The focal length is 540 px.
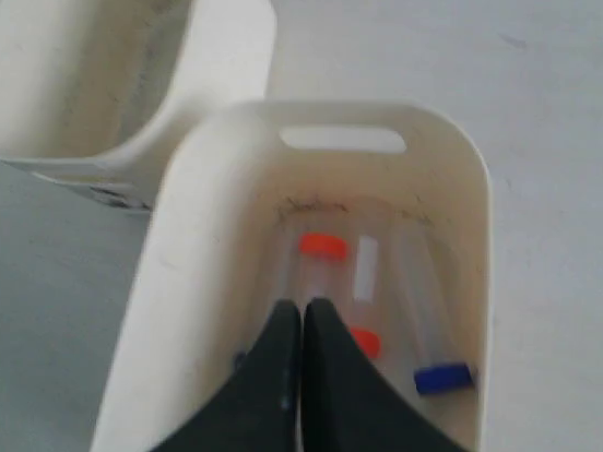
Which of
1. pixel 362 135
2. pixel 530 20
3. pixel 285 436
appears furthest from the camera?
pixel 530 20

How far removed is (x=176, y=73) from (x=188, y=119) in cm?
3.3

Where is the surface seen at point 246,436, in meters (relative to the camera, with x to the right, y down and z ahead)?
(-0.007, 0.026, 0.069)

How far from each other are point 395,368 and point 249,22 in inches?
11.41

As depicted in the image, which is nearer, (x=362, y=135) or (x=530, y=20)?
(x=362, y=135)

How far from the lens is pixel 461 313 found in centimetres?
36.7

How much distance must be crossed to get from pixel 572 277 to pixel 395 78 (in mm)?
205

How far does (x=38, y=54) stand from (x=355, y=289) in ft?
1.051

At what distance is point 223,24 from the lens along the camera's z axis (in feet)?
1.263

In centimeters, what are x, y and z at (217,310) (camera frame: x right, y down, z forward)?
(-5.3, 5.4, 34.6)

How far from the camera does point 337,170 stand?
1.218ft

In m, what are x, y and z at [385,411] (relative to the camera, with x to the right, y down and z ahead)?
(0.012, 0.026, 0.077)

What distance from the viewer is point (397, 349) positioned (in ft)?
1.226

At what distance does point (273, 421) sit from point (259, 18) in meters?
0.433

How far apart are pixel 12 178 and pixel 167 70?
19.5 cm

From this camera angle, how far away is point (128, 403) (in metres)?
0.269

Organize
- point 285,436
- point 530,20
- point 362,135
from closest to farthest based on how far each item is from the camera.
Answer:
point 285,436 < point 362,135 < point 530,20

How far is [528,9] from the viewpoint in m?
0.422

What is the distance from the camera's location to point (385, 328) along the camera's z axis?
380mm

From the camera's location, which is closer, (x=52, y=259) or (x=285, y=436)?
(x=285, y=436)

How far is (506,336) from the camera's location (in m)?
0.354

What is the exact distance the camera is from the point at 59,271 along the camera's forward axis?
49.4 cm

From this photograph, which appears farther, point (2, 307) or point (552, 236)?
point (2, 307)
